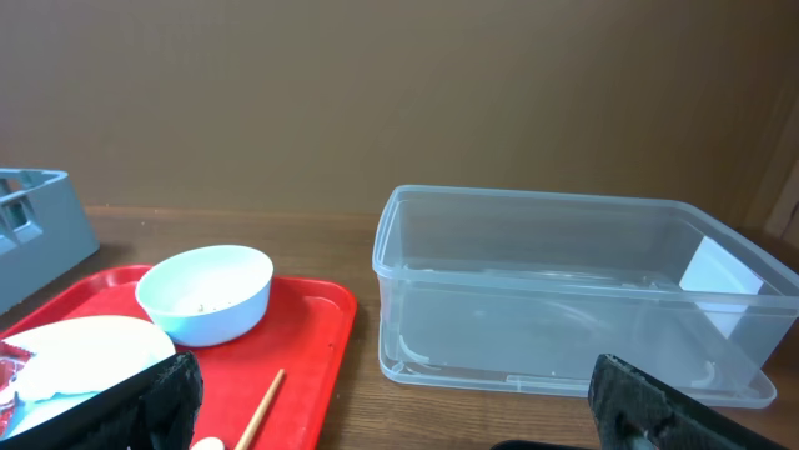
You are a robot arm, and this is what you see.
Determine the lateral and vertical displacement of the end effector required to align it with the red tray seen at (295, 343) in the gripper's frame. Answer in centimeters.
left by 9.3 / down by 17.9

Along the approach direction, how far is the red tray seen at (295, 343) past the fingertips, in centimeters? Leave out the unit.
21.7

